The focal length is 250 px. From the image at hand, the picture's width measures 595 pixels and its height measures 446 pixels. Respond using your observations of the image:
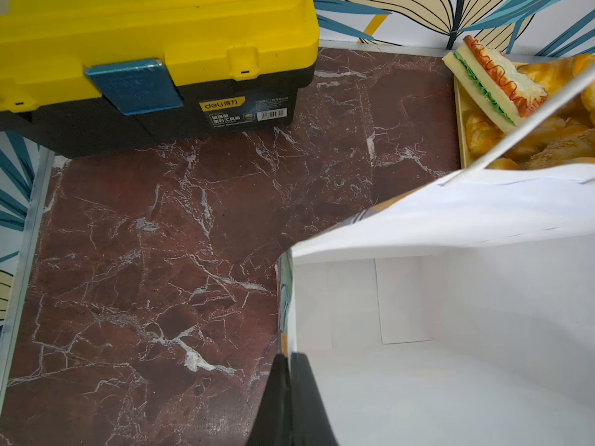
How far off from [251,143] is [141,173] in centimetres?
16.4

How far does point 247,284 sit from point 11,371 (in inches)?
11.99

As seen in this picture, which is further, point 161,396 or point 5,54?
point 161,396

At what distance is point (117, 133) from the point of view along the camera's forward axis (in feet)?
0.99

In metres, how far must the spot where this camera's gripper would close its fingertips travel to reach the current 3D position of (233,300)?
0.26

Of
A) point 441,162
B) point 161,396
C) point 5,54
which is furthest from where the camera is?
point 441,162

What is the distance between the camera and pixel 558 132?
39.4 centimetres

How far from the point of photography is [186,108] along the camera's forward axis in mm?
288

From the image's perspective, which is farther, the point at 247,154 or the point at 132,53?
the point at 247,154

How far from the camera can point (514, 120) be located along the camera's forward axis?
34.5 centimetres

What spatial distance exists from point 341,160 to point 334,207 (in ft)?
0.23

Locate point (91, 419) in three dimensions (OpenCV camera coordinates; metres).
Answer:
(-0.254, 0.226, 0.299)

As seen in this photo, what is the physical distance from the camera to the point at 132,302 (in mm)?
325

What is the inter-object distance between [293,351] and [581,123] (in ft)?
1.83

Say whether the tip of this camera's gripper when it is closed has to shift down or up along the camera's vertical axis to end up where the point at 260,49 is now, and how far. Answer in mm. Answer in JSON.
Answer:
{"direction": "up", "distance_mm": 198}

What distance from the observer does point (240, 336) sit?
33.0cm

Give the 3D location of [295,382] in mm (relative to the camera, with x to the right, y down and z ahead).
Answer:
(-1, 46, 77)

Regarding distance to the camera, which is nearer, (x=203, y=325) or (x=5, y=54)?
(x=5, y=54)

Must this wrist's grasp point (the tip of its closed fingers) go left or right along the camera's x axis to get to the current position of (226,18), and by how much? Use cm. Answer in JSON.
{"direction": "left", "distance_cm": 5.7}

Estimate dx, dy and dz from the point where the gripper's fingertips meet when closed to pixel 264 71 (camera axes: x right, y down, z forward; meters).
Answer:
(-0.031, -0.192, 0.152)

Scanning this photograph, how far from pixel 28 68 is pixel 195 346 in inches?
12.29

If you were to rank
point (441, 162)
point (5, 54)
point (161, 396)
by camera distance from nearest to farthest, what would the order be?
point (5, 54), point (161, 396), point (441, 162)

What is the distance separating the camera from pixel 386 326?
1.123 ft

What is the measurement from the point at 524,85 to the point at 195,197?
48.5 cm

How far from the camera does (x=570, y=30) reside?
43.2 cm

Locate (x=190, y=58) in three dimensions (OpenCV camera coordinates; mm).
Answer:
(-96, -138, 219)

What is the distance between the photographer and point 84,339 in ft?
1.03
